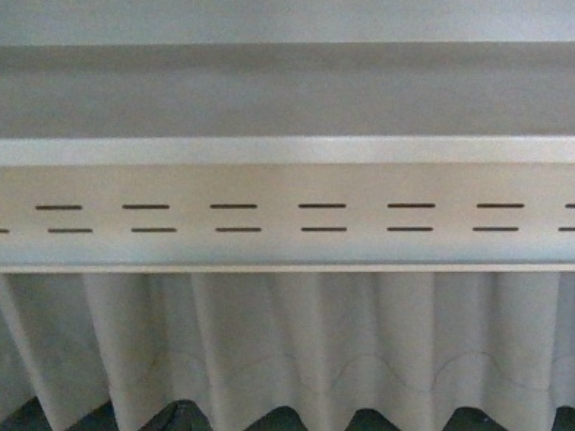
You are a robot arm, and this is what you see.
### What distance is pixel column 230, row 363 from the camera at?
75.2 centimeters

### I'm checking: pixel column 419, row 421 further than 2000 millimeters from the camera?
No

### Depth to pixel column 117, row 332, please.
73.6 centimeters

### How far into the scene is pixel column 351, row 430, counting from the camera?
80.8 centimeters

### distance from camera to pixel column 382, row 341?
73.3 centimeters

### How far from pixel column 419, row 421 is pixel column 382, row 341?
11.4 centimeters

